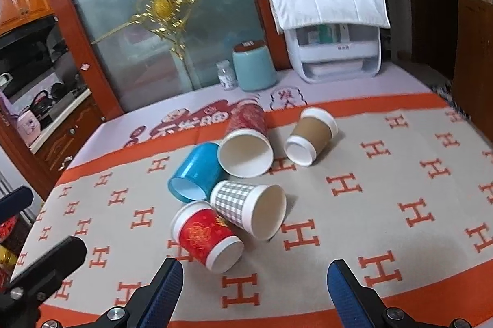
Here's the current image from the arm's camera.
Question: need distance the teal canister near (254, 67) to the white appliance near (333, 41)
[meters] Digits only.
Answer: 0.240

Question: depth from camera for the small bottle
[meters] Digits only.
Answer: 0.719

Question: What distance separates the grey checked cup near (248, 205) from the blue cup near (195, 171)? [meters] Digits only.
Answer: 0.138

Question: Which is farther away in this picture, the tall red cup near (246, 144) or the white appliance?
Answer: white appliance

Question: How far does the camera sit from the grey checked cup near (248, 205)? [meters] Digits only.
Answer: 0.307

Question: Quick one: is the brown cup near (311, 136) under 0.14 metres wide? Reply YES or NO.
Answer: YES

